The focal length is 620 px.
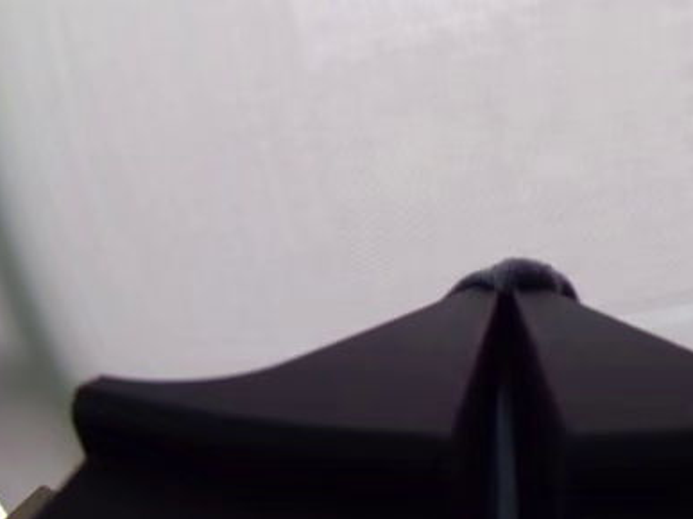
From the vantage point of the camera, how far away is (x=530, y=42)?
1.278 ft

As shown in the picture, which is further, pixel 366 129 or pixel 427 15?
pixel 366 129

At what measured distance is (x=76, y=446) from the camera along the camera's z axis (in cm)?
82.2

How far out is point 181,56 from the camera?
505mm

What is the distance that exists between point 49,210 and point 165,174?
0.202 meters

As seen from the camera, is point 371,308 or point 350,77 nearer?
point 350,77

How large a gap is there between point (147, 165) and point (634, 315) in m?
0.447

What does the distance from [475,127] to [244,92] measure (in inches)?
7.66

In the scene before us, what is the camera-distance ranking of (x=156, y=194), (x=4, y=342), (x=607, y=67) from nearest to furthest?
(x=607, y=67), (x=156, y=194), (x=4, y=342)

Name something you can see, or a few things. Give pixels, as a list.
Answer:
- t-shirt [516, 272]

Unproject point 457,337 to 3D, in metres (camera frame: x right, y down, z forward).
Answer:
(0.013, 0.009, 0.071)

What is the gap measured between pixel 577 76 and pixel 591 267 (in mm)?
145

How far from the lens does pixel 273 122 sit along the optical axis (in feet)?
1.611

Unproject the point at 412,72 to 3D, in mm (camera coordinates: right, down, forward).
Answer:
(46, -135, 431)

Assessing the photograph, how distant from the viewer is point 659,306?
42.6 centimetres

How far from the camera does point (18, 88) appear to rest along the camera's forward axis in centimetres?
61.2

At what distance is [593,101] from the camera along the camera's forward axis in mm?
388

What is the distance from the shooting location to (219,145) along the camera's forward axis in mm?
521
